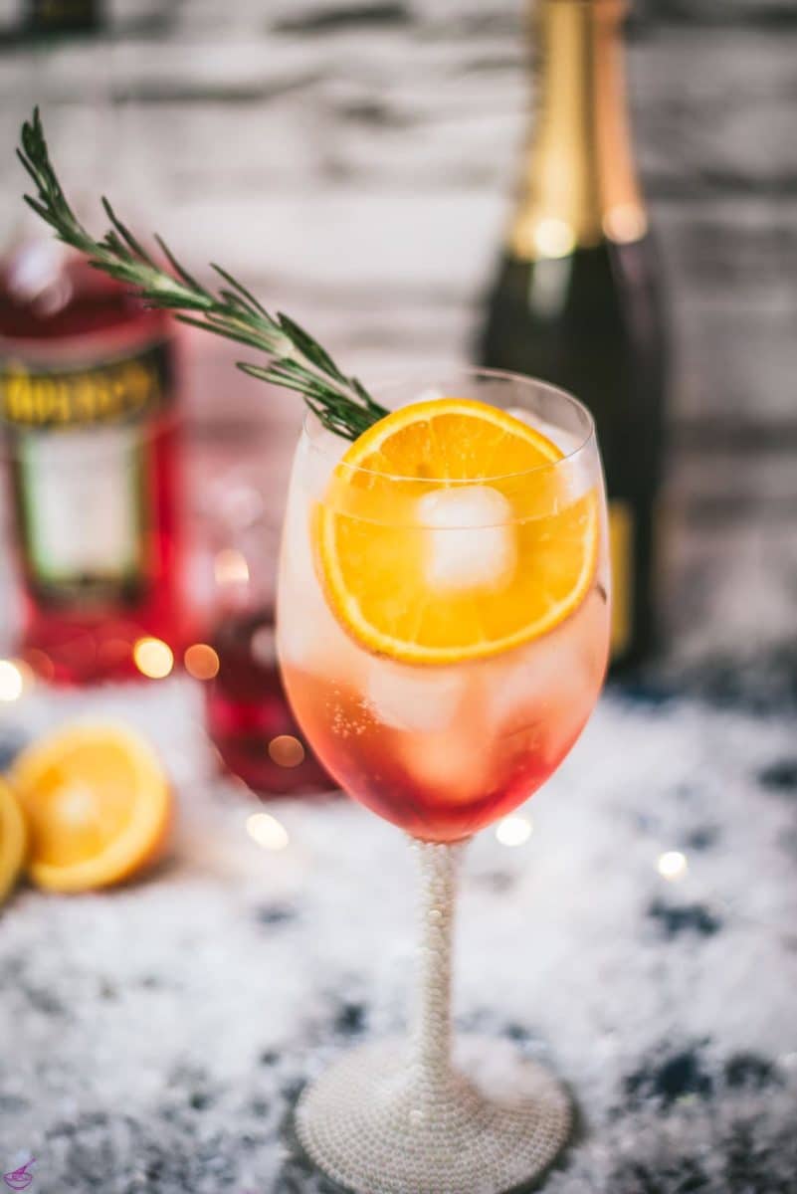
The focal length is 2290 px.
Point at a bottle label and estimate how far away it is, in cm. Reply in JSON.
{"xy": [621, 574], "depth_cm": 83.1}
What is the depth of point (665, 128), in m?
0.855
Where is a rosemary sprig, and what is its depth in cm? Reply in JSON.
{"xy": [203, 300], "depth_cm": 57.2}
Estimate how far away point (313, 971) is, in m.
0.683
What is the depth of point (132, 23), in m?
0.842
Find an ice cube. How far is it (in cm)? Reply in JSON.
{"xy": [468, 537], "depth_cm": 54.3}
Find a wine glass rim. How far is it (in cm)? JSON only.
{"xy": [472, 371], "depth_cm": 61.2}
